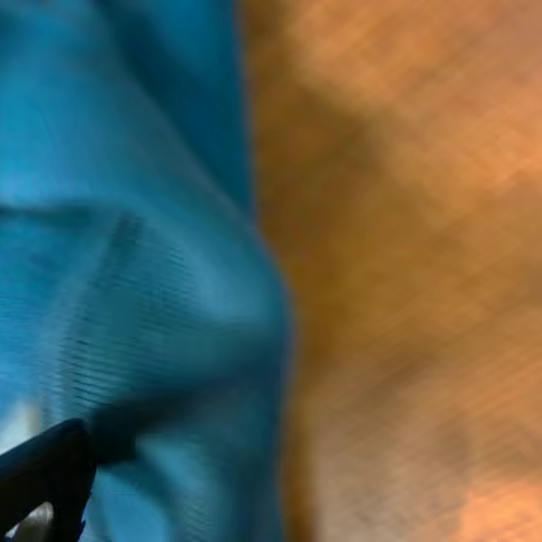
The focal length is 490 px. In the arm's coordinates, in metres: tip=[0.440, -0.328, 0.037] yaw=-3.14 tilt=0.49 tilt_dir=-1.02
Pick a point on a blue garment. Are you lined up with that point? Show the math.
Blue garment: pixel (65, 283)
Going straight down, the gripper lands at: (366, 388)
Error right in the picture: about -0.053 m
Error up in the picture: about 0.030 m
Picture right, in the arm's axes = (cos(yaw), sin(yaw)) = (cos(-3.14), sin(-3.14)) = (-1.000, -0.002)
Picture up, in the arm's axes = (-sin(yaw), cos(yaw)) = (0.002, -1.000)
Move = error right * picture right + error up * picture up = -0.053 * (-1.000, -0.002) + 0.030 * (0.002, -1.000) = (0.053, -0.030) m
New position = tip + move = (0.440, -0.328) + (0.053, -0.030) = (0.493, -0.358) m
Distance to move = sqrt(0.053^2 + (-0.030)^2) = 0.061 m
Lined up (within 0.02 m)? 0.061 >= 0.02, so no
